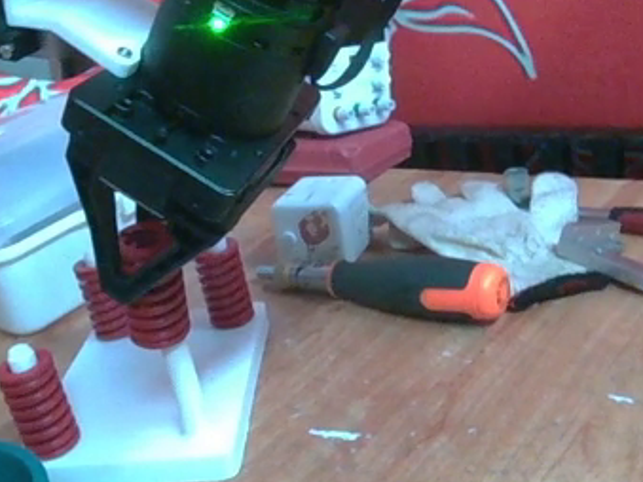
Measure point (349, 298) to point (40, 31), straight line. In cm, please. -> Close to 28.6 cm.
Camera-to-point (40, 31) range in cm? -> About 27.1 cm.
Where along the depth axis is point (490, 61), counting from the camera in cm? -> Depth: 75.8 cm.
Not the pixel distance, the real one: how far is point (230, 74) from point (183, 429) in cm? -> I get 20.4 cm.
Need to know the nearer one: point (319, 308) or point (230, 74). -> It looks like point (230, 74) is nearer.
